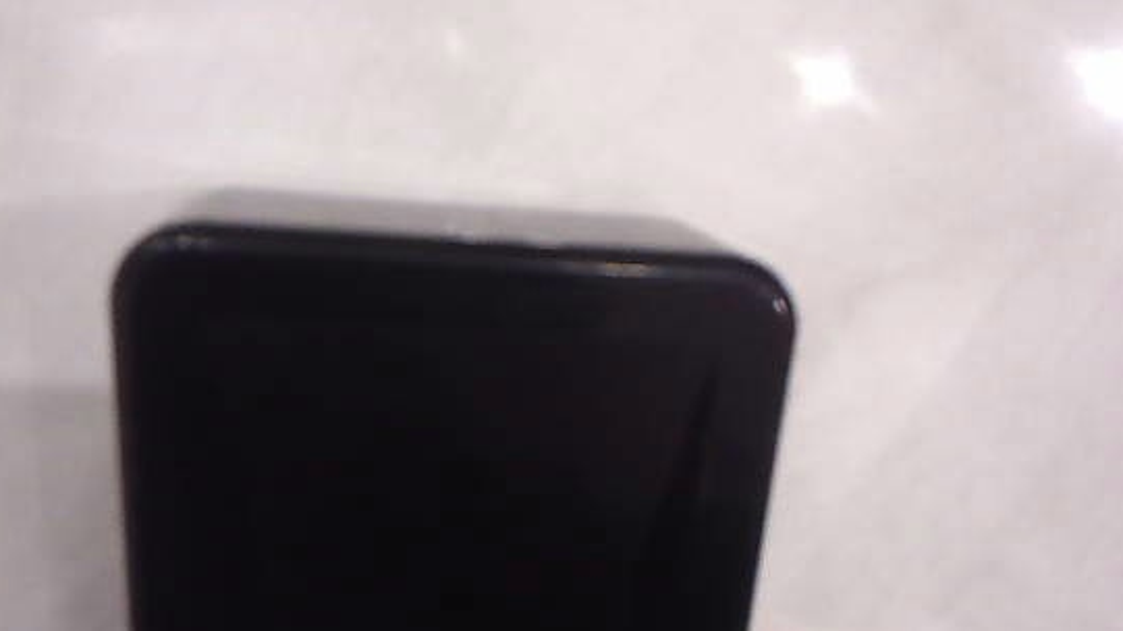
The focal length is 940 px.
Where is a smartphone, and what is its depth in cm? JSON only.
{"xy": [449, 476], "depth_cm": 8.2}
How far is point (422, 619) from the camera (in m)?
0.09
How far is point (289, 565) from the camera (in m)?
0.08
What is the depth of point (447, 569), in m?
0.08
